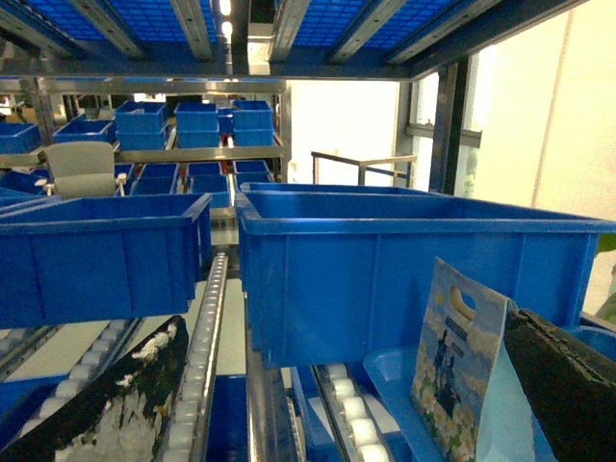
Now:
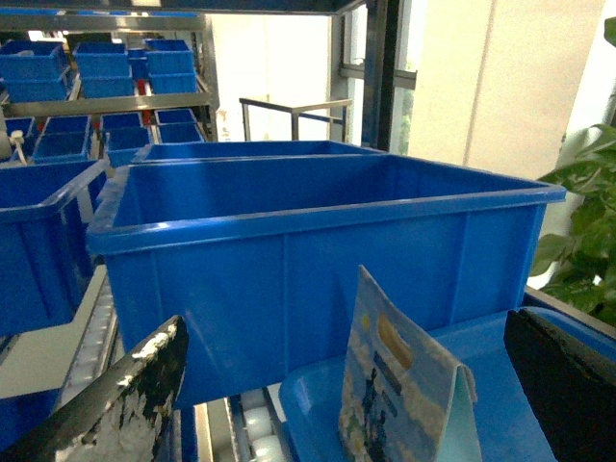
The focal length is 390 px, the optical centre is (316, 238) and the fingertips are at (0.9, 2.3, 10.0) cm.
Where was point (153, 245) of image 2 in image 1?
[289, 232]
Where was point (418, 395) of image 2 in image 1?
[479, 334]
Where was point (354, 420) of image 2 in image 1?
[426, 380]
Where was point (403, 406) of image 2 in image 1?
[468, 347]
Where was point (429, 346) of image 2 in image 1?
[488, 294]
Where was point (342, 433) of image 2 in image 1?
[415, 395]
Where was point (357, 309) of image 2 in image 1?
[432, 291]
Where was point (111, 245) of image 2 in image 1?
[262, 229]
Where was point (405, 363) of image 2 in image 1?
[469, 317]
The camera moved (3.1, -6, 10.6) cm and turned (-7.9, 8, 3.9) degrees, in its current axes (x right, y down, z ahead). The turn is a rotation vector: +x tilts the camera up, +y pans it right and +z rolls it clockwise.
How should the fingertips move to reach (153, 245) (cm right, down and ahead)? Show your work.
Match in image 1: (289, 232)
Lens distortion: small
Corrected for the turn = (289, 232) rotated by (7.9, -8, -3.9) degrees = (230, 181)
Disparity in x = 230 − 153 = 77 px
Pixels from centre = 230 − 316 = -86 px
Depth = (focal length × move right − pixels from centre × move ahead) / disparity = (390 × 3.1 − (-86) × 10.6) / 77 = (1209 − (-911.6)) / 77 = 2120.6 / 77 = 27.5 cm
Right of the camera = (x − centre x) × depth / focal length = (153 − 316) × 27.5 / 390 = -11.5 cm
Down from the camera = (y − centre y) × depth / focal length = (245 − 238) × 27.5 / 390 = 0.5 cm
From the fingertips = (right, down, depth) − fingertips = (-11.5, 0.5, 27.5) − (0.9, 2.3, 10.0) = (-12.4, -1.8, 17.5) cm
Is that point where the fingertips would close? no
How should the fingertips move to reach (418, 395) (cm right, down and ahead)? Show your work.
Match in image 1: (479, 334)
Lens distortion: small
Corrected for the turn = (479, 334) rotated by (7.9, -8, -3.9) degrees = (419, 267)
Disparity in y = 267 − 395 = -128 px
Pixels from centre = 267 − 238 = 29 px
Depth = (focal length × move down − pixels from centre × move ahead) / disparity = (390 × (-6) − 29 × 10.6) / (-128) = (-2340 − 307.4) / (-128) = -2647.4 / (-128) = 20.7 cm
Right of the camera = (x − centre x) × depth / focal length = (418 − 316) × 20.7 / 390 = 5.4 cm
Down from the camera = (y − centre y) × depth / focal length = (395 − 238) × 20.7 / 390 = 8.3 cm
From the fingertips = (right, down, depth) − fingertips = (5.4, 8.3, 20.7) − (0.9, 2.3, 10.0) = (4.5, 6.0, 10.7) cm
Is that point where the fingertips would close? no
